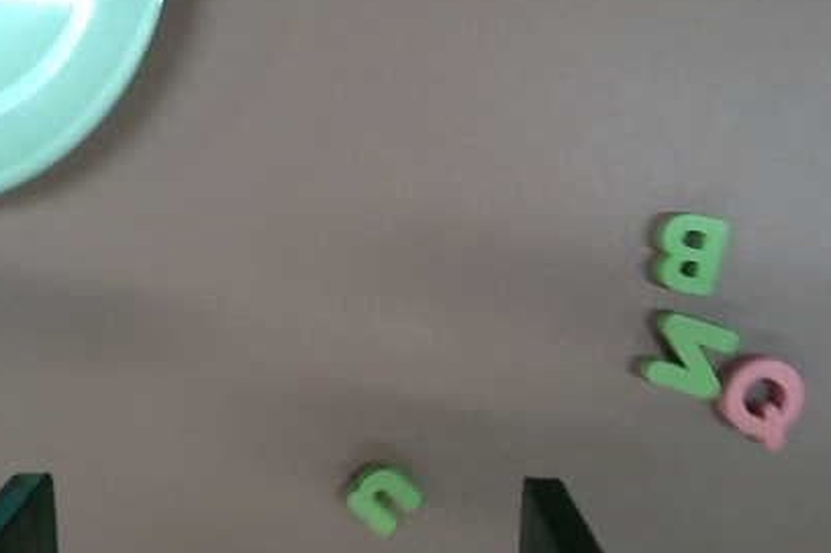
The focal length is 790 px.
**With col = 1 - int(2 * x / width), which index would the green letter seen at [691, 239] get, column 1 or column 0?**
column 0

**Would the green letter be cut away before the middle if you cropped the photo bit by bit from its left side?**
no

